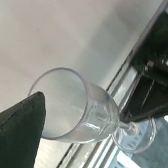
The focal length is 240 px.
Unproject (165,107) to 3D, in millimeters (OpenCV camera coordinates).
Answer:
(116, 34, 335)

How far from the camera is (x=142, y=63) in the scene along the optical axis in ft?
1.807

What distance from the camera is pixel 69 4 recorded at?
48.4 centimetres

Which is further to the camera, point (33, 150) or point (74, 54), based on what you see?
point (74, 54)

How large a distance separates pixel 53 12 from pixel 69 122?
1.062 ft

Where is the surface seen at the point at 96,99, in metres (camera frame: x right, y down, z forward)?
(0.010, 0.012, 0.189)

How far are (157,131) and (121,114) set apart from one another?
24.0 cm

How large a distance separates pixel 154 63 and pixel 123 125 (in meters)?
0.105

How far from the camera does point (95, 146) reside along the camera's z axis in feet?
1.558

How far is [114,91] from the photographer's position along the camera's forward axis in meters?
0.513

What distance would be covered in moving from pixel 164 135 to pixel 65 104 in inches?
17.50

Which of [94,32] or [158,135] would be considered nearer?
[94,32]

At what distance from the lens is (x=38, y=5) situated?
450 millimetres

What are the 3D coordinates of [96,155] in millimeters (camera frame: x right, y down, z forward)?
(24, 135, 472)

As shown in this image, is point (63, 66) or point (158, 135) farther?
point (158, 135)

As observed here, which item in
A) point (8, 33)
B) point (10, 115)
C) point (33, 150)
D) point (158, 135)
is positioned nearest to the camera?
point (10, 115)

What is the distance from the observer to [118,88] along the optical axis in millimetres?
517

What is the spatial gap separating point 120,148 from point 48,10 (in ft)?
1.016

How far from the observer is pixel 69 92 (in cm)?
19.0

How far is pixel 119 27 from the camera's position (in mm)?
542

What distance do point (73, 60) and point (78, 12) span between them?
0.340 ft

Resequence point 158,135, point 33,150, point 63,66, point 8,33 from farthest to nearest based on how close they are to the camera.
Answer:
point 158,135 → point 63,66 → point 8,33 → point 33,150

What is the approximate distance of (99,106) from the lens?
196 millimetres
